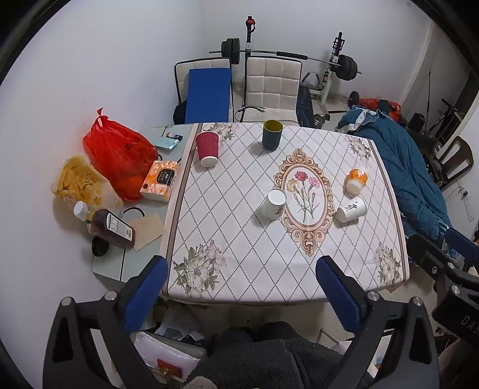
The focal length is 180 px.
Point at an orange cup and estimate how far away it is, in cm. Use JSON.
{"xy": [356, 179], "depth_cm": 55.6}
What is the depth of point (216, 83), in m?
1.051
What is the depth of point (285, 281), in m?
0.470
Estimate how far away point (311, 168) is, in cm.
64.6
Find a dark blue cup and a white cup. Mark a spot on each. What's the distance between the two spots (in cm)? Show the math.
Dark blue cup: at (271, 135), depth ≈ 61.1 cm
White cup: at (273, 203), depth ≈ 48.4 cm
Gap in the image plane ≈ 24.4 cm
Depth gap = 61.1 - 48.4 = 12.7 cm
Distance = √(gap in the image plane² + depth gap²) = √(24.4² + 12.7²) = 27.5 cm
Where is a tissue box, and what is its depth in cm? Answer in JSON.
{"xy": [160, 179], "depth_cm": 56.1}
